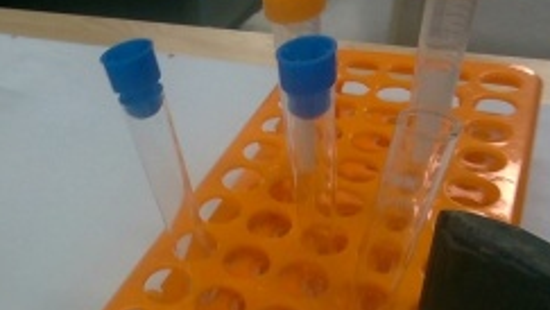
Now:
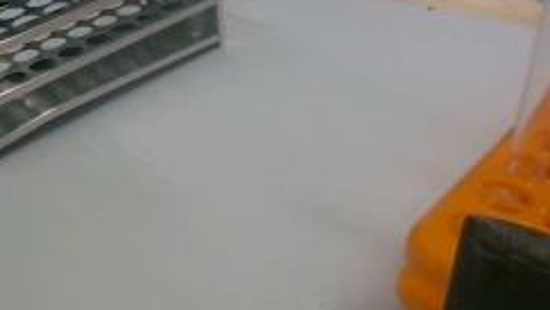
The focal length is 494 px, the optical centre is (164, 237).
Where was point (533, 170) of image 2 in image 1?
[196, 245]
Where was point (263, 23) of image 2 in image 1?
[18, 92]
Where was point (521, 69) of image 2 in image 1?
[241, 110]
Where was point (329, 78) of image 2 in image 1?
[74, 145]
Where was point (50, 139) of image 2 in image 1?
out of view
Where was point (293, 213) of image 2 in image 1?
out of view
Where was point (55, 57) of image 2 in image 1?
out of view
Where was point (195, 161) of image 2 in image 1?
out of view
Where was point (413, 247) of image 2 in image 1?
out of view
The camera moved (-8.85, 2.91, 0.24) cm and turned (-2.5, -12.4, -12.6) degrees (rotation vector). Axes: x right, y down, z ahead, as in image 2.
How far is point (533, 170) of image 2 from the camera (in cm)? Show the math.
Match in image 1: (196, 245)
Lens distortion: small
Without the rotation = (196, 245) rotated by (2.5, 12.4, 12.6) degrees = (306, 243)
Parallax in x = 306 - 533 = -227 px
Pixels from centre = 306 - 164 = 142 px
Depth = (focal length * move right - pixels from centre * move ahead) / parallax = (494 * (-8.85) - 142 * 0.24) / (-227) = (-4371.9 - 34.08) / (-227) = -4405.98 / (-227) = 19.4 cm
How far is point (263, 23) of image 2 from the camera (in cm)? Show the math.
Match in image 1: (18, 92)
Lens distortion: small
Without the rotation = (18, 92) rotated by (2.5, 12.4, 12.6) degrees = (163, 57)
Parallax in x = 163 - 263 = -100 px
Pixels from centre = 163 - 164 = -1 px
Depth = (focal length * move right - pixels from centre * move ahead) / parallax = (494 * (-8.85) - (-1) * 0.24) / (-100) = (-4371.9 - (-0.24)) / (-100) = -4371.66 / (-100) = 43.7 cm
